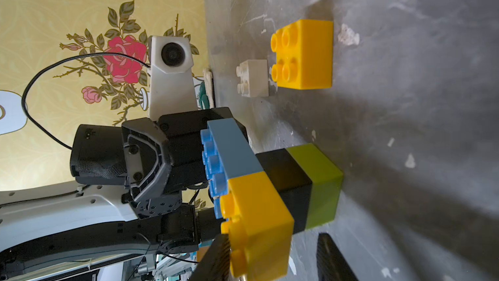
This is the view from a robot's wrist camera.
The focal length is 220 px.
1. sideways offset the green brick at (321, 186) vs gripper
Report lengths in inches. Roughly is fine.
Right 1in
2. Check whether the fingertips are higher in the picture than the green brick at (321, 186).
No
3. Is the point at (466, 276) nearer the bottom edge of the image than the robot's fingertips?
Yes
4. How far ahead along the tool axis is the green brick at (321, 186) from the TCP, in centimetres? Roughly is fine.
Approximately 2cm
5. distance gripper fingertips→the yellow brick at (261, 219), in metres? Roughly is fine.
Approximately 0.02m
